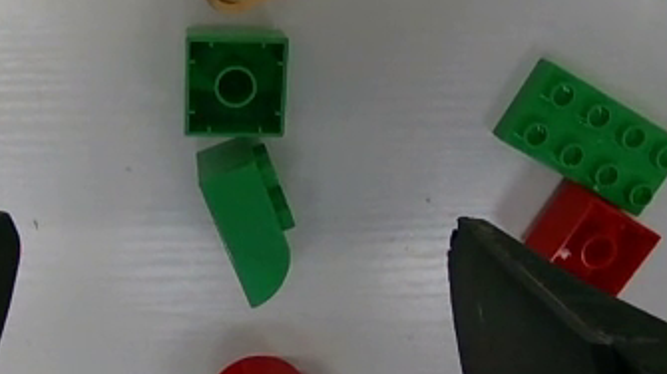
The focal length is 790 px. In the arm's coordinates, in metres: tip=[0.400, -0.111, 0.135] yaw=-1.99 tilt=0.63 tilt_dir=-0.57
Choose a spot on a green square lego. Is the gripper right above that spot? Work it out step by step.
Green square lego: pixel (235, 66)
Going straight down, the gripper lands at: (199, 119)
Error right in the picture ≈ 0.011 m
Error up in the picture ≈ 0.017 m
Picture right, in the arm's axes = (cos(yaw), sin(yaw)) = (cos(-1.99), sin(-1.99)) = (-0.407, -0.913)
Picture up, in the arm's axes = (-sin(yaw), cos(yaw)) = (0.913, -0.407)
Move = error right × picture right + error up × picture up = 0.011 × (-0.407, -0.913) + 0.017 × (0.913, -0.407) = (0.011, -0.017) m
New position = tip + move = (0.400, -0.111) + (0.011, -0.017) = (0.411, -0.128) m
Distance to move = √(0.011² + (-0.017)²) = 0.02025 m
Lined up (within 0.02 m)? 0.02025 ≥ 0.02, so no
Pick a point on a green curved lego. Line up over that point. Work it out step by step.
Green curved lego: pixel (243, 195)
Going straight down, the gripper lands at: (199, 119)
Error right in the picture ≈ 0.013 m
Error up in the picture ≈ -0.023 m
Picture right, in the arm's axes = (cos(yaw), sin(yaw)) = (cos(-1.99), sin(-1.99)) = (-0.407, -0.913)
Picture up, in the arm's axes = (-sin(yaw), cos(yaw)) = (0.913, -0.407)
Move = error right × picture right + error up × picture up = 0.013 × (-0.407, -0.913) + (-0.023) × (0.913, -0.407) = (-0.026, -0.003) m
New position = tip + move = (0.400, -0.111) + (-0.026, -0.003) = (0.374, -0.114) m
Distance to move = √((-0.026)² + (-0.003)²) = 0.026 m
Lined up already (within 0.02 m)? 0.026 ≥ 0.02, so no
